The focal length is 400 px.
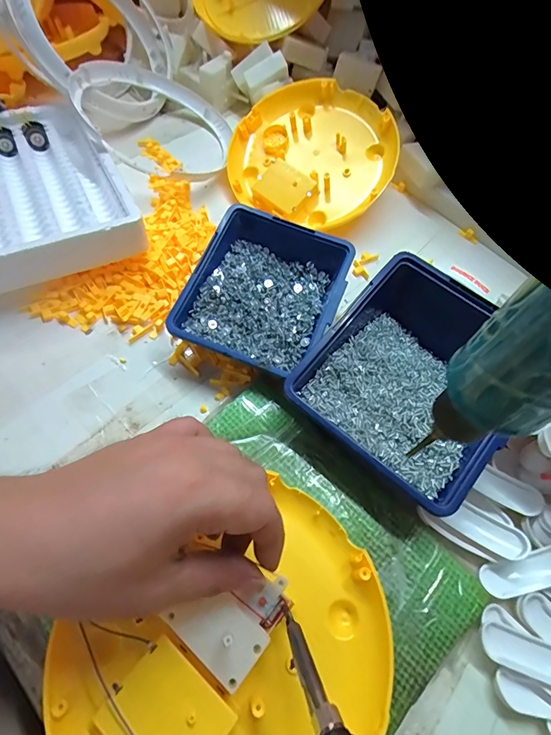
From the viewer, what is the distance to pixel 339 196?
465mm

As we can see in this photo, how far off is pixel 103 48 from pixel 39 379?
0.503 m

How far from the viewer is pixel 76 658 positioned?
0.221m

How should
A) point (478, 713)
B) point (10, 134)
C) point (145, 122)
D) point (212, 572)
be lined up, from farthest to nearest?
point (145, 122) > point (10, 134) > point (478, 713) > point (212, 572)

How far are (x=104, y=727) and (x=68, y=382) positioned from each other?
229mm

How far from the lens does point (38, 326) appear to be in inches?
14.00

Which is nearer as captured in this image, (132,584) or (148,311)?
(132,584)

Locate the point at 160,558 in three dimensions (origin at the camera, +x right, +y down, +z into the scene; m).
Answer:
(-0.051, 0.084, 0.174)

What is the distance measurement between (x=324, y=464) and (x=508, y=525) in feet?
0.468

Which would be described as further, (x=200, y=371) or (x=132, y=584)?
(x=200, y=371)

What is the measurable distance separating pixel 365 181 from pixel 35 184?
13.98 inches

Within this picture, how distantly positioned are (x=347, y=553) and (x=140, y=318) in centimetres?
25.9

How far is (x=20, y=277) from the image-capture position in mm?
332

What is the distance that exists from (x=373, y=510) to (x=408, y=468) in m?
0.042

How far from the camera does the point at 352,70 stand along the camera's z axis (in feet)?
1.614

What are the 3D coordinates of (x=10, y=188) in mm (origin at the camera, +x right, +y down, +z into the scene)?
(-267, -180, 399)

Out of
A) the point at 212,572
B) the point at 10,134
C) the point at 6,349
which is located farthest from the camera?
the point at 10,134

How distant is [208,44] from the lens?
515 millimetres

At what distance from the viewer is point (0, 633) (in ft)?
0.803

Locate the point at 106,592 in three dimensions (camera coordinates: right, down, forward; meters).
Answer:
(-0.072, 0.095, 0.168)

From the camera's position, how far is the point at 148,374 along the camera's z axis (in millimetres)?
341

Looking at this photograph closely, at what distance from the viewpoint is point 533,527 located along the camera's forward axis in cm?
29.5

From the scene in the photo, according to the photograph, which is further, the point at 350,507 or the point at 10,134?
the point at 10,134
